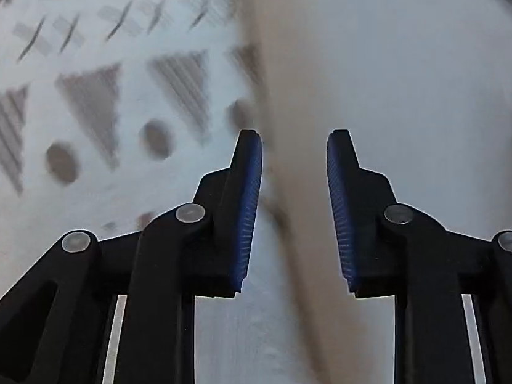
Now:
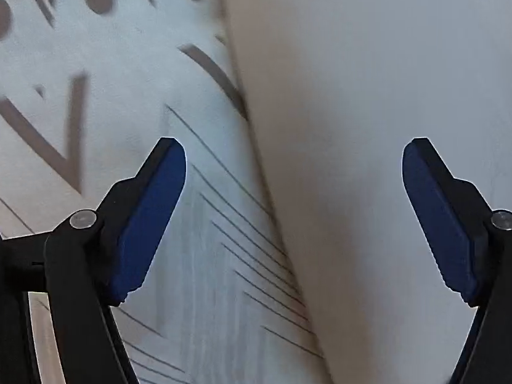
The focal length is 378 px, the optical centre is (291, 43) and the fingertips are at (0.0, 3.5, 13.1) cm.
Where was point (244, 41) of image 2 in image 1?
[288, 169]
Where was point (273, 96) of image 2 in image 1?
[312, 220]
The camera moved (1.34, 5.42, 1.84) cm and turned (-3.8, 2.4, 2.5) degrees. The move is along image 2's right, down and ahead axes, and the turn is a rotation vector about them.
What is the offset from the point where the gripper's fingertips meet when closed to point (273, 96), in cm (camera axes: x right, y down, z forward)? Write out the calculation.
Match in image 1: (312, 220)
Lens distortion: too large to triangulate
Estimated depth ≈ 15.5 cm
Right of the camera = (x − centre x) × depth ÷ focal length = (273 − 291) × 15.5 ÷ 378 = -0.7 cm
Down from the camera = (y − centre y) × depth ÷ focal length = (96 − 43) × 15.5 ÷ 378 = 2.2 cm
From the fingertips = (right, down, depth) − fingertips = (-0.7, 2.2, 15.5) − (0.0, 3.5, 13.1) = (-0.7, -1.3, 2.4) cm
Is that point where the fingertips would close? no
